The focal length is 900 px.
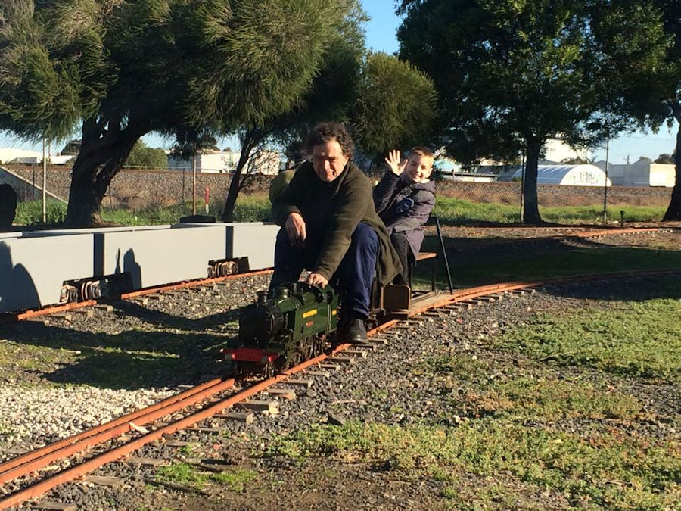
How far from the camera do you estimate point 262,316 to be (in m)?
6.31

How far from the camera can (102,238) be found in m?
10.7

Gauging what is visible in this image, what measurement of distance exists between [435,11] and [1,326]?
982 inches

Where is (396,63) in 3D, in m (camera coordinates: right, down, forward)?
(1.62, -5.62, 26.34)

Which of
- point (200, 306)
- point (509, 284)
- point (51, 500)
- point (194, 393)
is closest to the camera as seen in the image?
point (51, 500)

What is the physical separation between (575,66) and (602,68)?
1.44 meters

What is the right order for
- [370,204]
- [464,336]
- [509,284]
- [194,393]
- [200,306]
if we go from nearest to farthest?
[194,393]
[370,204]
[464,336]
[200,306]
[509,284]

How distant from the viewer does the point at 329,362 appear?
7621 mm

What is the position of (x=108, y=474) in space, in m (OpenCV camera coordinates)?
(-1.19, 1.12, 4.62)

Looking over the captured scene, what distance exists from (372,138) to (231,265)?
493 inches

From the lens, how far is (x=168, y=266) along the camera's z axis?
11945mm

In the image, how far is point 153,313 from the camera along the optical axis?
1044 centimetres

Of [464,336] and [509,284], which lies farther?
[509,284]

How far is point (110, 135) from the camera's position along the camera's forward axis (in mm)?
22266

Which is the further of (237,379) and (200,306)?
(200,306)

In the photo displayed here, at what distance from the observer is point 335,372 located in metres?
7.26

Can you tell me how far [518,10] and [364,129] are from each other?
7.24 metres

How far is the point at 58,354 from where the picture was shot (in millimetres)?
8086

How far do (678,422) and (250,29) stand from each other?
15.0 m

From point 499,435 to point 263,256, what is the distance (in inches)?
381

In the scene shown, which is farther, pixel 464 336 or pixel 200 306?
pixel 200 306

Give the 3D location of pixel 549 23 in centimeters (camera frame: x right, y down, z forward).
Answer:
(675, -747, 2909)

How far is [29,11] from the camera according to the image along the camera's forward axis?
63.9 feet
